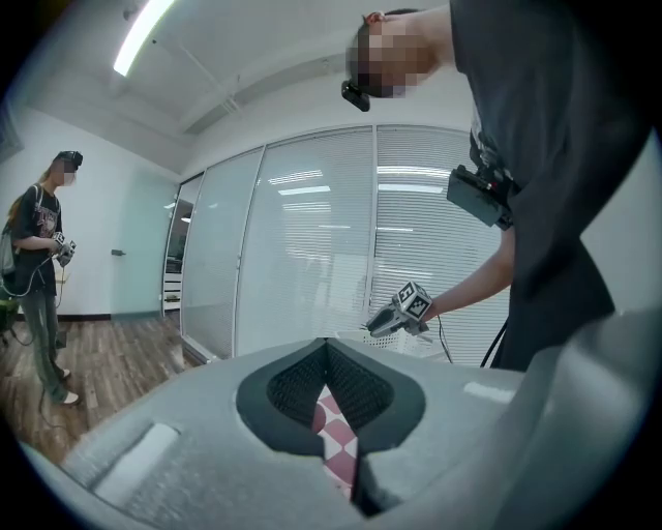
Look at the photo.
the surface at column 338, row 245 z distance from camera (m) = 1.084
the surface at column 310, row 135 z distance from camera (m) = 1.237
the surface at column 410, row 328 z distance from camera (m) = 0.397
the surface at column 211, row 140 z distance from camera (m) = 1.851
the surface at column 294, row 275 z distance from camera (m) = 1.177
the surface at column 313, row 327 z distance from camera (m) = 1.106
